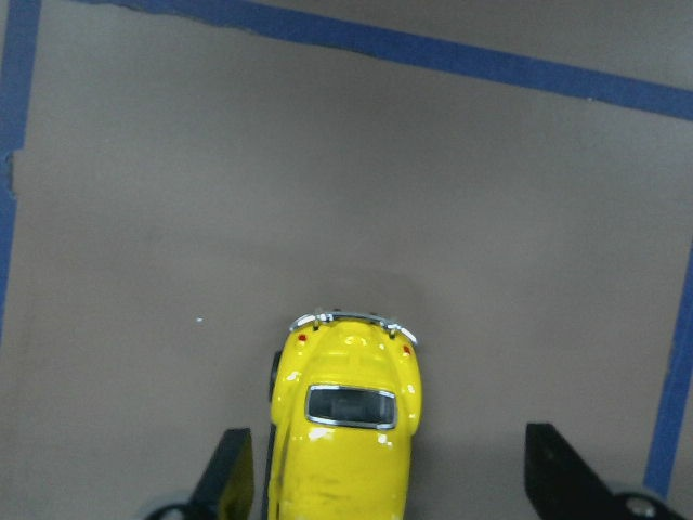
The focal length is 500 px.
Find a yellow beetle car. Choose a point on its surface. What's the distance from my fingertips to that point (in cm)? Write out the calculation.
Where the fingertips would meet: pixel (386, 444), depth ≈ 16.0 cm
Yellow beetle car: pixel (344, 385), depth ≈ 14.8 cm
Ahead = object depth - fingertip depth = 14.8 - 16.0 = -1.2 cm
Right of the fingertips ≈ -1.3 cm
Down from the fingertips ≈ -2.2 cm
Total distance = sqrt(ahead^2 + right^2 + down^2) = sqrt((-1.2)^2 + (-1.3)^2 + (-2.2)^2) = 2.8 cm
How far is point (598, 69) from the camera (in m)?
0.17
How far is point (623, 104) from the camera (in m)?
0.17
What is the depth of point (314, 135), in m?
0.17
